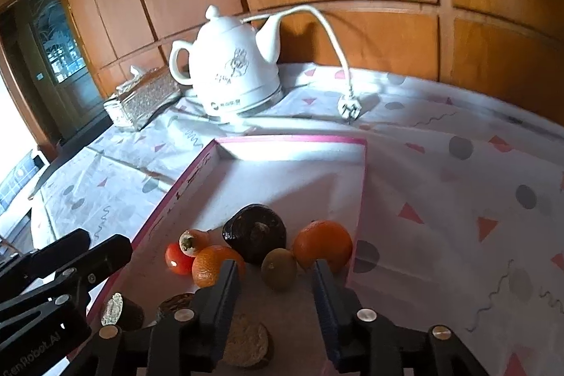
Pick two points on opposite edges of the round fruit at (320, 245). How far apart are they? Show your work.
Physical size ≈ 4.0 cm
Opposite edges: (293, 242), (352, 249)
Size in the image = √((352 − 293)² + (249 − 242)²) = 59 px
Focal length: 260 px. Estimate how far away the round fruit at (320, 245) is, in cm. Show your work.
Distance from the camera = focal length × physical size / size in the image = 260 × 4.0 / 59 = 17.6 cm
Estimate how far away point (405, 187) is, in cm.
22.8
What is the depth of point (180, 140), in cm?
40.0
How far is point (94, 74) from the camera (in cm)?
107.3
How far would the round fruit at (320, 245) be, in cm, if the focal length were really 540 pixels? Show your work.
Distance from the camera = focal length × physical size / size in the image = 540 × 4.0 / 59 = 36.6 cm
